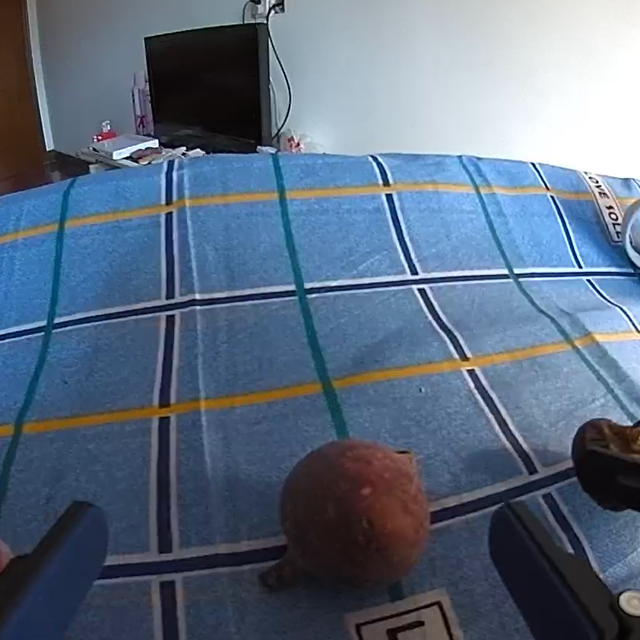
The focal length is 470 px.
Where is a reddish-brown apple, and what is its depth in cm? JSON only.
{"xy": [356, 515], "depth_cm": 12.5}
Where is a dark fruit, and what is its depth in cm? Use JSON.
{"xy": [603, 443], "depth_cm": 15.3}
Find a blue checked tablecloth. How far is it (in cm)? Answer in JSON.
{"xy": [234, 325], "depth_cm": 25.8}
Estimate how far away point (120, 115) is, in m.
2.357
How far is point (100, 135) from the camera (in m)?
1.959
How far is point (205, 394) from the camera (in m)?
0.219
